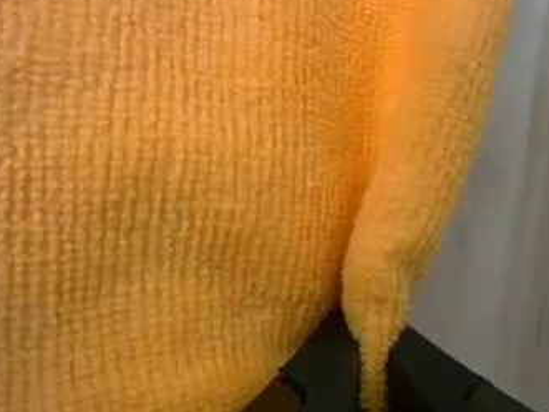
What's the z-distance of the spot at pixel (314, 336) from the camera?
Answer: About 8.9cm.
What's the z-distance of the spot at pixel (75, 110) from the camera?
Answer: About 8.2cm.
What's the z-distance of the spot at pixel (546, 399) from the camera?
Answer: About 14.4cm.
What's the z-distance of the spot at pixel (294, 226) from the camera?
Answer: About 9.4cm.
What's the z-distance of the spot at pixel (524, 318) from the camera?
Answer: About 14.0cm.
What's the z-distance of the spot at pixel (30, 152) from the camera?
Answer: About 7.9cm.
